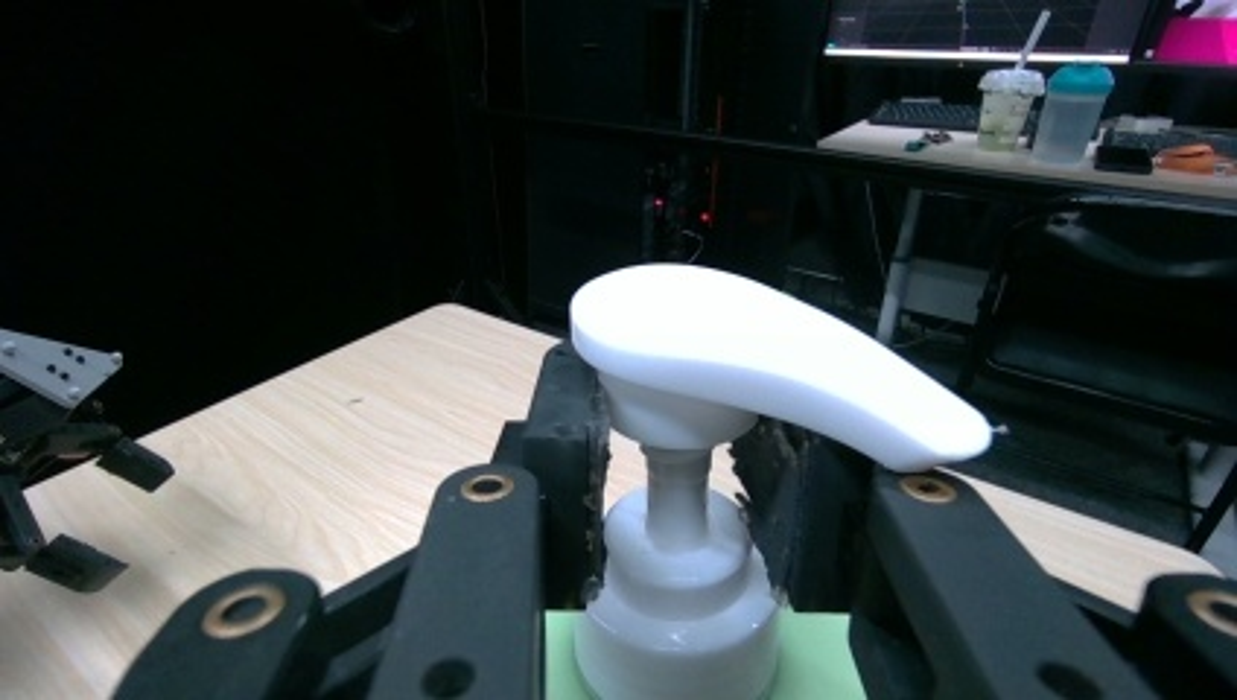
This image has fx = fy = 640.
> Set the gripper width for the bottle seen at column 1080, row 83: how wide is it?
about 82 mm
